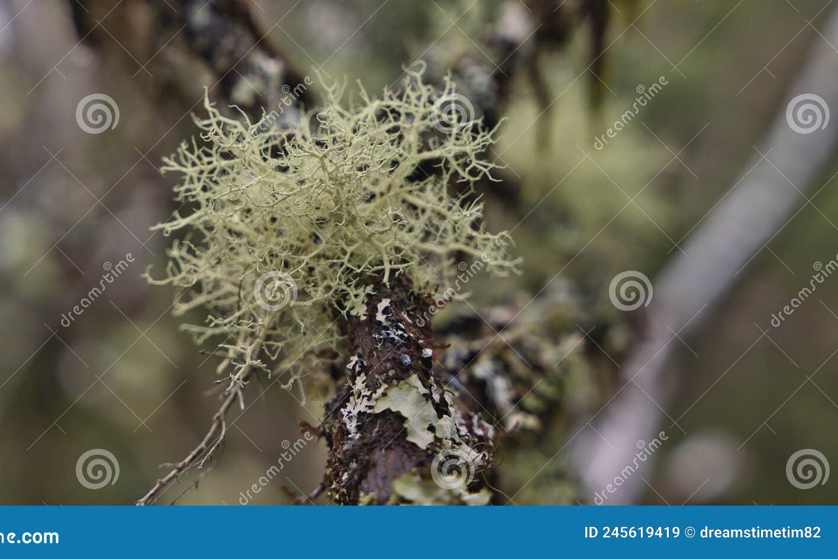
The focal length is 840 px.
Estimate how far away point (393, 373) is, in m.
0.14
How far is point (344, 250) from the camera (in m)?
0.16
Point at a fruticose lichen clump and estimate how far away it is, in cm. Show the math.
Position in the image: (324, 217)
Edges: (156, 282), (492, 140)
Size in pixels = √((492 − 156)² + (282 − 140)²) = 365 px
Real size ≈ 7.0 cm
Depth = focal length × real size / size in pixels = 840 × 7.0 / 365 = 16.1 cm
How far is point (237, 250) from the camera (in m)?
0.17
